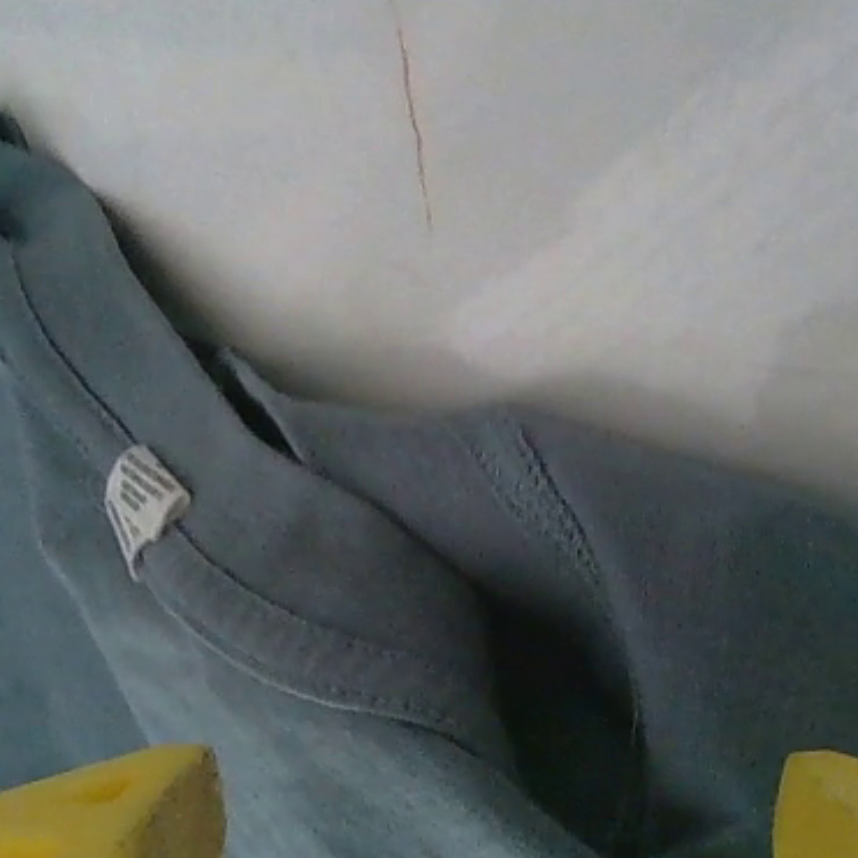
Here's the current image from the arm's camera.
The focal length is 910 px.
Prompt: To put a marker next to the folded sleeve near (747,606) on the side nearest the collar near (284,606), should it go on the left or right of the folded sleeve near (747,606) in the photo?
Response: left

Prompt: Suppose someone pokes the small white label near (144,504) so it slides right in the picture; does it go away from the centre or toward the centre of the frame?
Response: toward the centre

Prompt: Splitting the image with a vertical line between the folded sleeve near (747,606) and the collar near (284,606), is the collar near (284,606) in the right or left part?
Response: left

